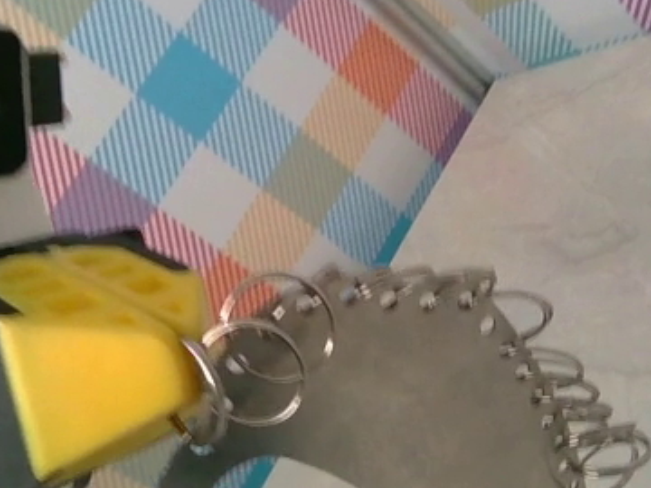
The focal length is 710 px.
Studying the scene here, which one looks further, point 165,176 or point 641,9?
point 165,176

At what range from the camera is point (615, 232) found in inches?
22.46

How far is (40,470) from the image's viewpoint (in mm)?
142

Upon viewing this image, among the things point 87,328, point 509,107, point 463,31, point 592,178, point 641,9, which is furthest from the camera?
point 463,31

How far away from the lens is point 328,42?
866 mm

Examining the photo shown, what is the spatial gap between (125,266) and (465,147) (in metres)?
0.722

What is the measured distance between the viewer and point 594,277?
0.560 metres

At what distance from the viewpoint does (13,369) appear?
14.1 centimetres

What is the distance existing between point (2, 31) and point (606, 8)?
680mm

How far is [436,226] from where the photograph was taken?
0.798 meters

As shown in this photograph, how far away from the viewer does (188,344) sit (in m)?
0.140

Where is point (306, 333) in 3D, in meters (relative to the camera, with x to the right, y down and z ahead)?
(-0.004, 0.018, 0.144)

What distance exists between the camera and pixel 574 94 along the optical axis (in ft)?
2.421

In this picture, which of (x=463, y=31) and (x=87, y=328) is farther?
(x=463, y=31)

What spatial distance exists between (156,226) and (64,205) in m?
0.098

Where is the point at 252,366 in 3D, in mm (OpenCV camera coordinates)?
(-15, 24, 142)

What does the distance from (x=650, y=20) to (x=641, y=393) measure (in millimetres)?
417

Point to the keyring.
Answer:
[471,429]
